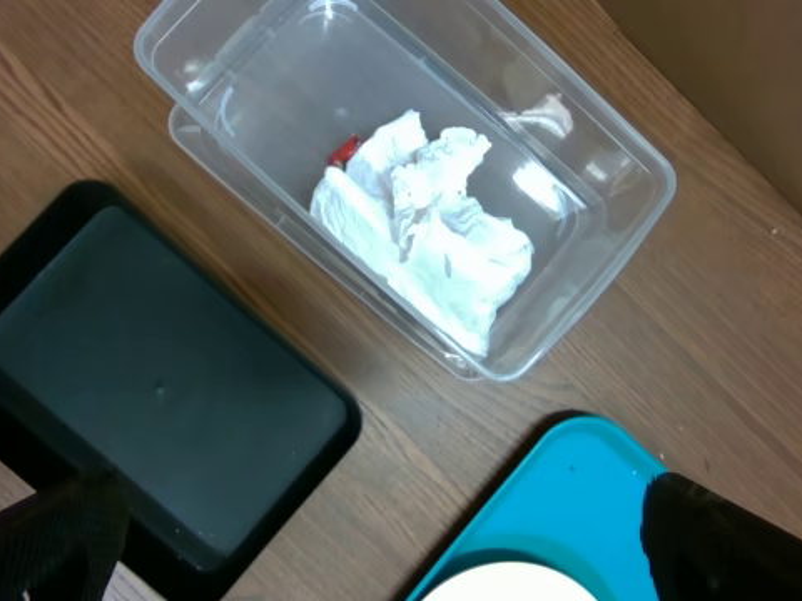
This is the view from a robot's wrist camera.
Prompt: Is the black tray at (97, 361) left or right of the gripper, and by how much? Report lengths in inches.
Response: left by 8.6 in

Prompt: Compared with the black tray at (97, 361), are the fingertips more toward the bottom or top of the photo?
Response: bottom

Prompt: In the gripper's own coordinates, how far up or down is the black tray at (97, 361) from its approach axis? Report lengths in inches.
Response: down by 5.7 in

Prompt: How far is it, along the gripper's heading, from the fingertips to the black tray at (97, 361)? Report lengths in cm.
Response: 27.1 cm

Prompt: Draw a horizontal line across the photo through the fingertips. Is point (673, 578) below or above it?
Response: below

